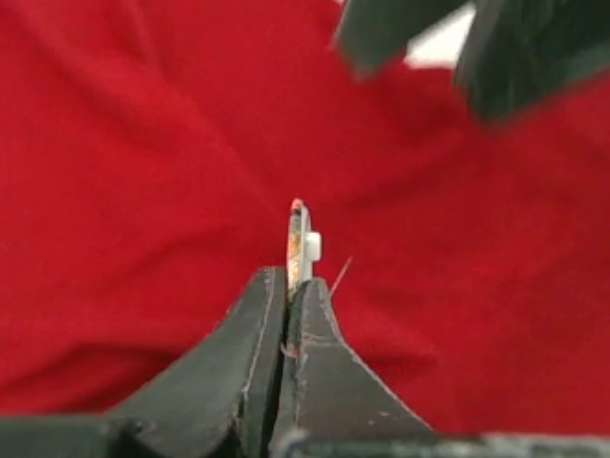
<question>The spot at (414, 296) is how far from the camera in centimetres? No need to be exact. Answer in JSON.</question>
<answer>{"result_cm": 34}</answer>
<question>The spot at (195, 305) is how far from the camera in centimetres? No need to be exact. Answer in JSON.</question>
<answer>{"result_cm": 33}</answer>
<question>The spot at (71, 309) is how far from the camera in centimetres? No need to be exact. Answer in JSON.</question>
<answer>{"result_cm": 33}</answer>
